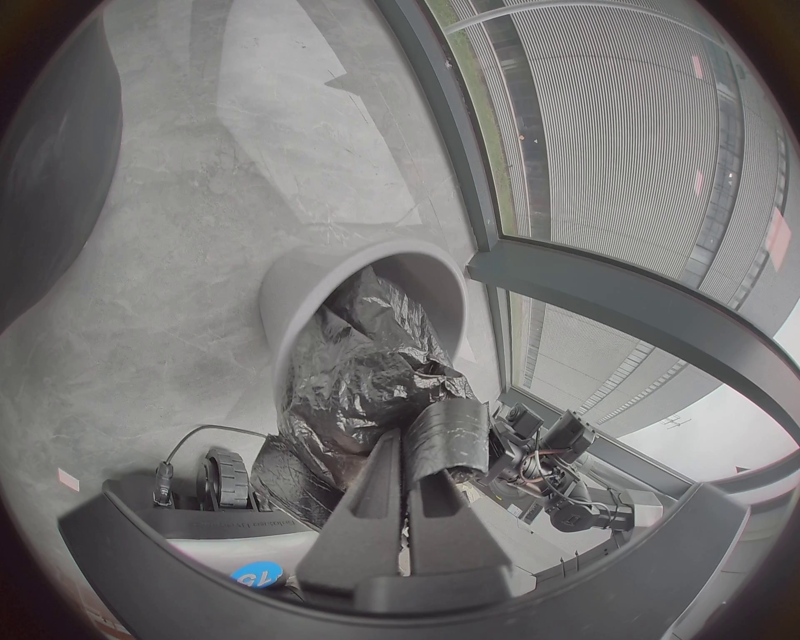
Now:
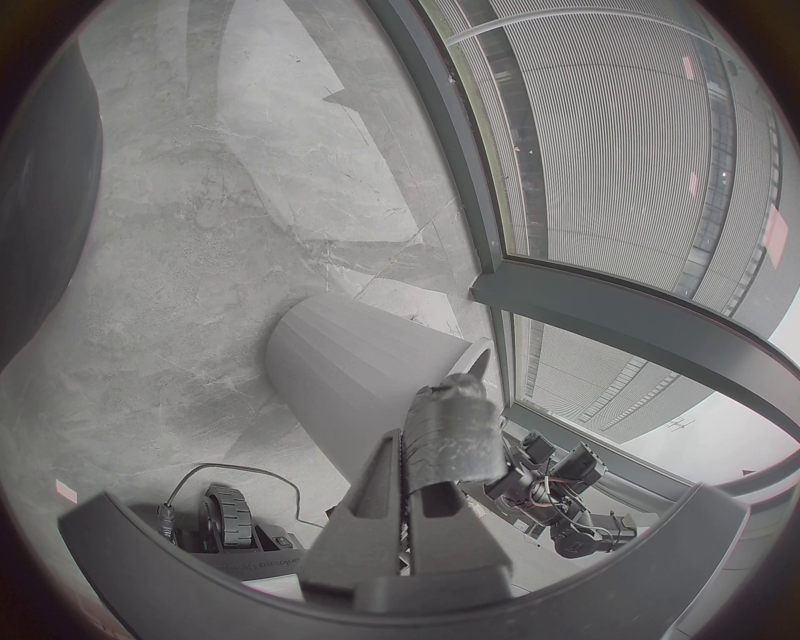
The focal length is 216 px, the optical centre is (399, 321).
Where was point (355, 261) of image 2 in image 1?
[354, 230]
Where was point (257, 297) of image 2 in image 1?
[262, 259]
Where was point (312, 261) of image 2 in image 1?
[314, 228]
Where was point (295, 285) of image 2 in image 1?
[297, 249]
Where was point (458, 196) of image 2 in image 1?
[455, 175]
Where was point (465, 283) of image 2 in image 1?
[461, 261]
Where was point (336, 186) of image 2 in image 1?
[337, 160]
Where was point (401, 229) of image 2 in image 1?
[398, 203]
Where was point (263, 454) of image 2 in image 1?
[262, 416]
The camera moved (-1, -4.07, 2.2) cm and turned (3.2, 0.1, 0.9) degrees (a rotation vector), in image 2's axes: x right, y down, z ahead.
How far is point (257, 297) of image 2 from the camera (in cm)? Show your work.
Match in image 1: (262, 259)
Lens distortion: too large to triangulate
Depth by eye ≈ 27.0 cm
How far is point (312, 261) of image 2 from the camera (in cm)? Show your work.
Match in image 1: (314, 228)
Lens distortion: too large to triangulate
Depth by eye ≈ 31.0 cm
